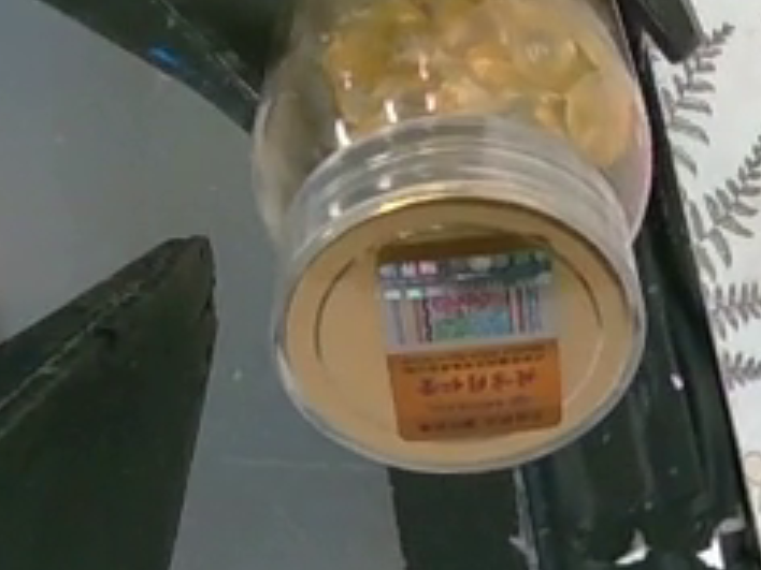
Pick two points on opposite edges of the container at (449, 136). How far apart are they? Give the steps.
Actual span: about 4.9 cm
Edge pixels: (256, 149), (649, 149)
Span in the image = 649 - 256 = 393 px
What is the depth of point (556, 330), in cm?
13.3
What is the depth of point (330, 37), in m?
0.158
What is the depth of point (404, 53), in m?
0.146
